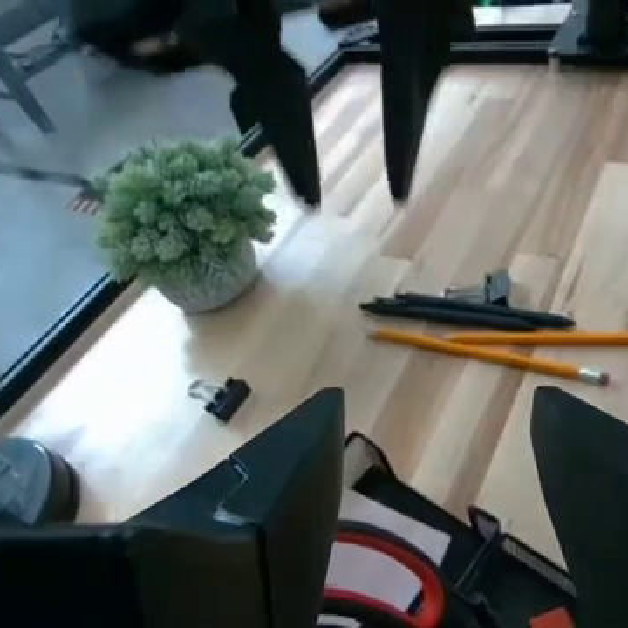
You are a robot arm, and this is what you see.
How far do I need to slide sideways to line up with the small black binder clip at [222, 400], in inches? Reply in plain English. Best guess: 5.7 inches left.
How much farther forward along the gripper's axis is the small black binder clip at [222, 400] than the fingertips, in inches? Reply in plain English. The small black binder clip at [222, 400]: 11.2 inches.
